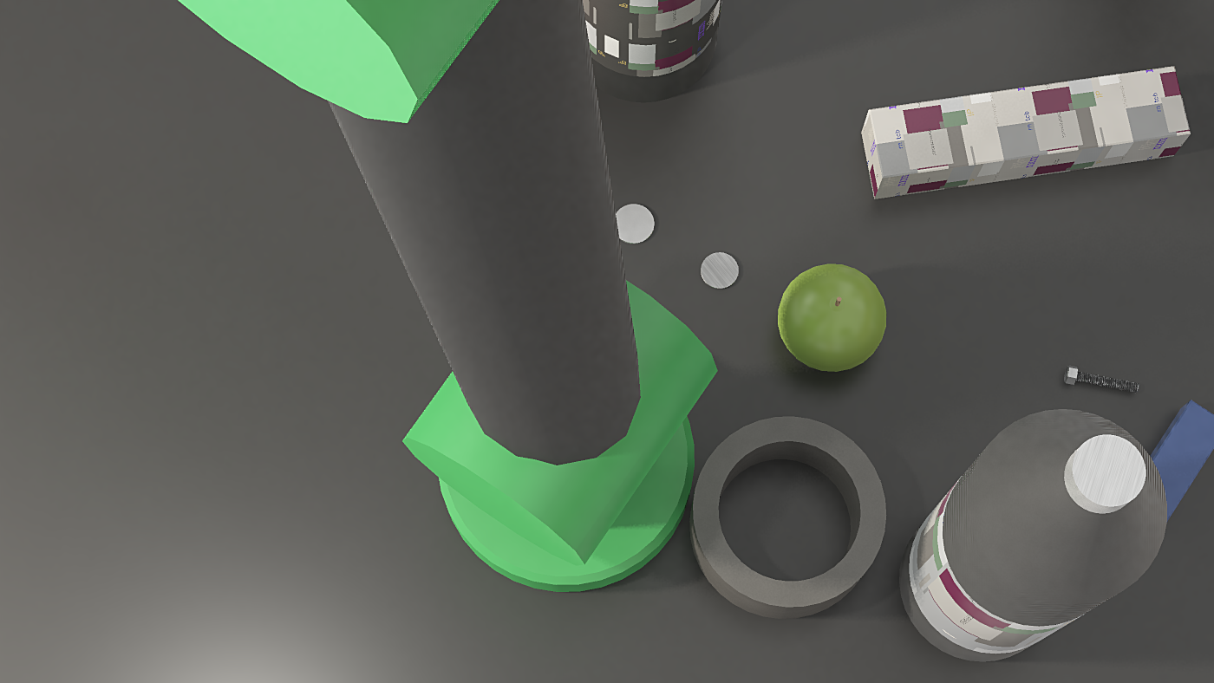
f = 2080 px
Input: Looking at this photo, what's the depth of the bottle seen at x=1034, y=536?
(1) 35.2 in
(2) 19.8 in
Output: 1
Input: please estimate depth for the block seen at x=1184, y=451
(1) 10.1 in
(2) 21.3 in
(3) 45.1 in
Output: 3
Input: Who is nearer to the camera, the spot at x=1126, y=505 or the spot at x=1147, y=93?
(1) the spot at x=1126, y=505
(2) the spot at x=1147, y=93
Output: 1
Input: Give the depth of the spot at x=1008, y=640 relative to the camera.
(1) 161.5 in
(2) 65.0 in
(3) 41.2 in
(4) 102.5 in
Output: 3
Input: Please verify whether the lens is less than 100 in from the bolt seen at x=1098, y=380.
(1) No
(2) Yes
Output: 2
